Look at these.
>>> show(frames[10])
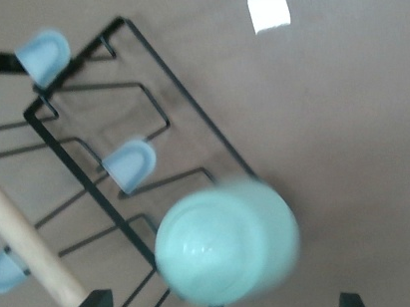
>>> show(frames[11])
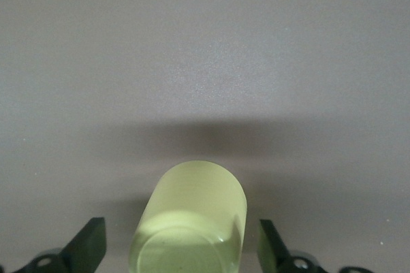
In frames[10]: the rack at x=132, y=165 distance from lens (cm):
17.7
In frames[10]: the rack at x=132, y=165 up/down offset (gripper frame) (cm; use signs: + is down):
-5.6
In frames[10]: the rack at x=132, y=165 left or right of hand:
left
